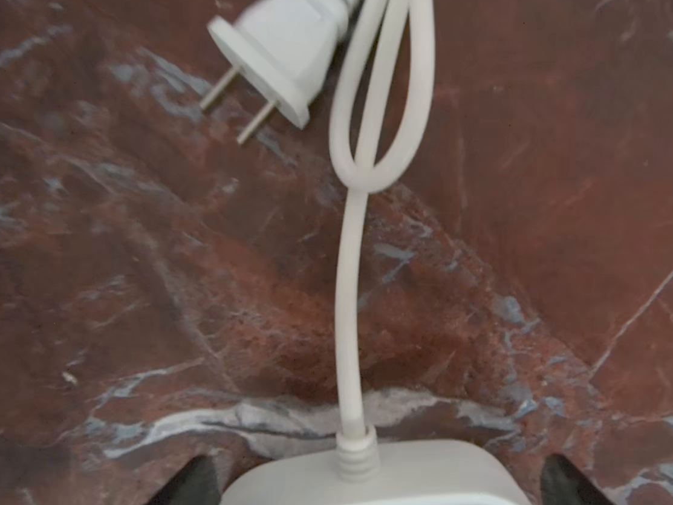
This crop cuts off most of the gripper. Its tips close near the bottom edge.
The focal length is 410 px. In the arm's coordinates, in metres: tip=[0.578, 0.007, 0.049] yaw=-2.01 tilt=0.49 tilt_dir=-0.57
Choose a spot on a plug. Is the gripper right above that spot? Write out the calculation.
Plug: at (279, 43)
Going straight down, the gripper lands at: (374, 459)
Gap right in the image ~ -0.025 m
Gap up in the image ~ 0.102 m
Image right, in the arm's axes = (cos(yaw), sin(yaw)) = (cos(-2.01), sin(-2.01)) = (-0.425, -0.905)
Image up, in the arm's axes = (-sin(yaw), cos(yaw)) = (0.905, -0.425)
Move = gap right * image right + gap up * image up = -0.025 * (-0.425, -0.905) + 0.102 * (0.905, -0.425) = (0.103, -0.021) m
Goal = tip + move = (0.578, 0.007) + (0.103, -0.021) = (0.681, -0.014) m
Distance to move = sqrt(0.103**2 + (-0.021)**2) = 0.105 m
Lined up (within 0.02 m)? 0.105 >= 0.02, so no
